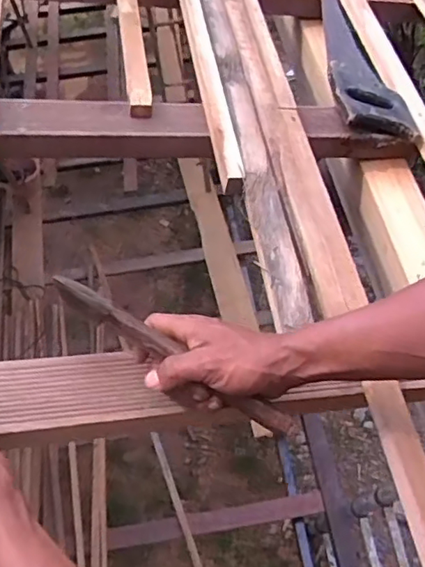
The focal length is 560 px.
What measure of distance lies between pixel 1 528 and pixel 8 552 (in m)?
0.016

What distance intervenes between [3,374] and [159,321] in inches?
5.89

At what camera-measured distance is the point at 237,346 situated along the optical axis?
0.481 meters

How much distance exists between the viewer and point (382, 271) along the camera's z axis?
0.780 meters

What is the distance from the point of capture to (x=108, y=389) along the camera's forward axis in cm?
53.3

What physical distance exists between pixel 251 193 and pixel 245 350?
0.802 feet

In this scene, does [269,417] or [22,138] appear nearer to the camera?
[269,417]

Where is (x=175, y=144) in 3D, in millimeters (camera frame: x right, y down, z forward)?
(-48, -188, 735)

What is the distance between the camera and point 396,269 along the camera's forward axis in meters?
0.754

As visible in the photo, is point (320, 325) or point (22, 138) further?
point (22, 138)

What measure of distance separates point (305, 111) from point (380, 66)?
0.665 feet

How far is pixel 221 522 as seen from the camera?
103.26 inches

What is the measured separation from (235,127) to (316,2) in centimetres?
45.3

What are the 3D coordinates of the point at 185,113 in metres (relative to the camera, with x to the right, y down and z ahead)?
(-0.036, -0.238, 0.759)

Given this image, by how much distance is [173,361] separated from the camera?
0.481 metres

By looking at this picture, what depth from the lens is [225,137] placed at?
0.686 meters

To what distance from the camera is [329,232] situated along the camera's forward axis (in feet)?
2.119

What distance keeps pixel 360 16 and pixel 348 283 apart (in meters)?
0.580

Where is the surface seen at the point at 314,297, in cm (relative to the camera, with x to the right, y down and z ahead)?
(11.1, 1.2, 60.5)

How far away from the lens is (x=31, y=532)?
38.5 cm
